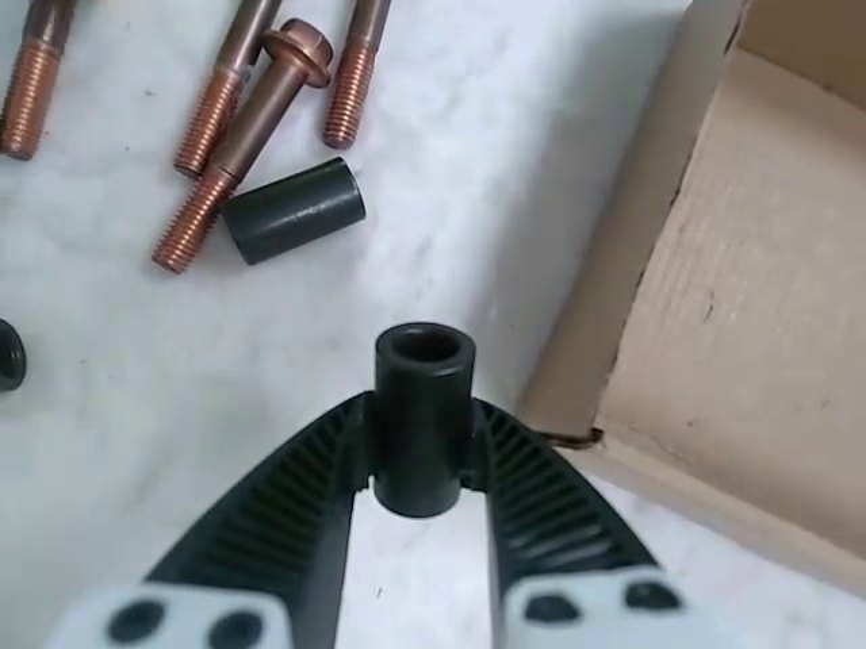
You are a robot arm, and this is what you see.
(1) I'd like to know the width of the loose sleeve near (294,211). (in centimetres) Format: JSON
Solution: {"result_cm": 1.7}
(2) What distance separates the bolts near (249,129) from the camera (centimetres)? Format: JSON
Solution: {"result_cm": 16.6}
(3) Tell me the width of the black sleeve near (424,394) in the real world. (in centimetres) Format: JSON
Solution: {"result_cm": 2.4}
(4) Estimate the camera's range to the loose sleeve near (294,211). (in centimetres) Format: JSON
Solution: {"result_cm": 16.1}
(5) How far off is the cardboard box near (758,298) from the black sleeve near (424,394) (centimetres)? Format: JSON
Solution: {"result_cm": 12.7}
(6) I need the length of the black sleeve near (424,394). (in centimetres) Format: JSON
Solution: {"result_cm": 4.0}
